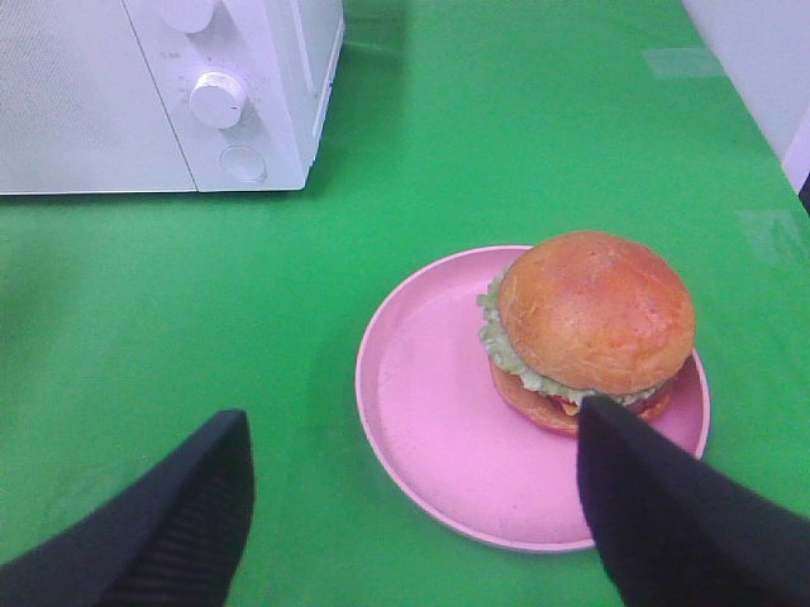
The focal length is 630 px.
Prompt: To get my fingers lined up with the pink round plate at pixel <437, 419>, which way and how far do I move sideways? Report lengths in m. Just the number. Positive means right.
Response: 0.025

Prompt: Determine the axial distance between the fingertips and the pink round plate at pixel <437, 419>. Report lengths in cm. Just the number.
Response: 24.0

